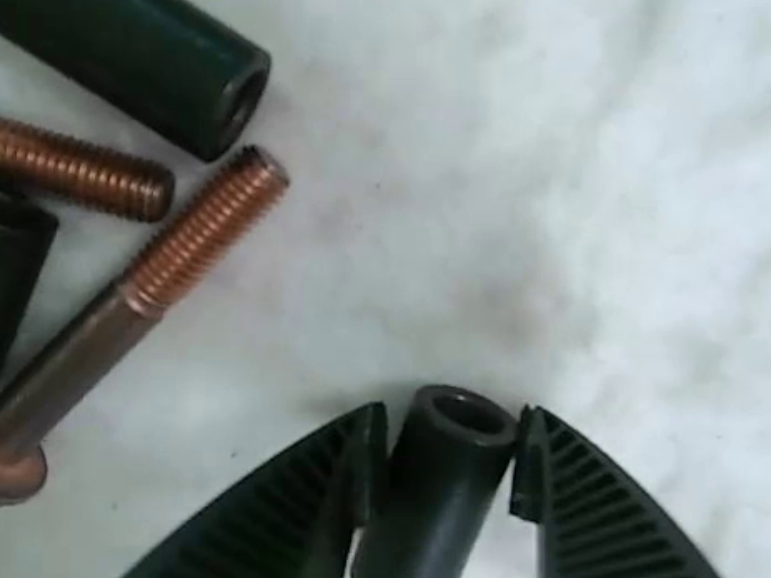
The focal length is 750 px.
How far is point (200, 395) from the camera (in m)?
0.139
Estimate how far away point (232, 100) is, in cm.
11.3
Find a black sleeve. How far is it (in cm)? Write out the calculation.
Location: (432, 515)
Endpoints: (386, 486), (482, 524)
Size in the image = √((482 − 386)² + (524 − 486)²) = 103 px
True size ≈ 1.7 cm
Depth = focal length × true size / size in the image = 750 × 1.7 / 103 = 12.4 cm
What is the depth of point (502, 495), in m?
0.141
